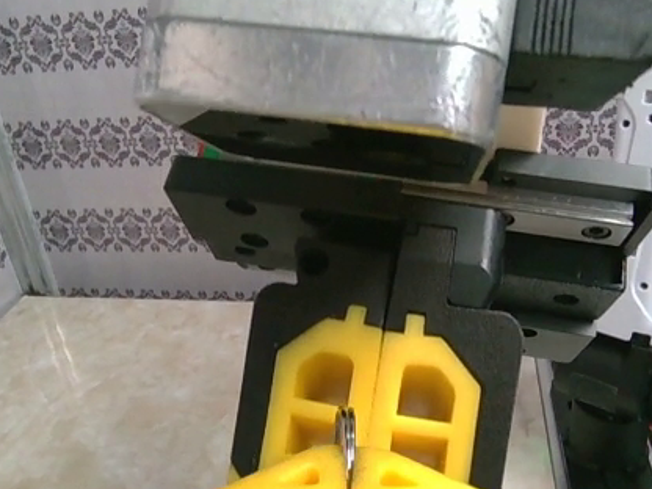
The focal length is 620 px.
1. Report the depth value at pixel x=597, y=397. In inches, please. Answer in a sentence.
From where the picture was taken, pixel x=597, y=397 is about 18.0 in away.
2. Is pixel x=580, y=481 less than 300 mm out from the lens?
no
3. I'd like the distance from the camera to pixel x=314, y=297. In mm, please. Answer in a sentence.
Pixel x=314, y=297 sits 123 mm from the camera.
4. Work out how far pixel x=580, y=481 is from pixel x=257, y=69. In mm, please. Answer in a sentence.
Pixel x=580, y=481 and pixel x=257, y=69 are 524 mm apart.
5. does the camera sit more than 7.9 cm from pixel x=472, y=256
yes
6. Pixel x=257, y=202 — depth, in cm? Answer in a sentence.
Pixel x=257, y=202 is at a depth of 12.7 cm.
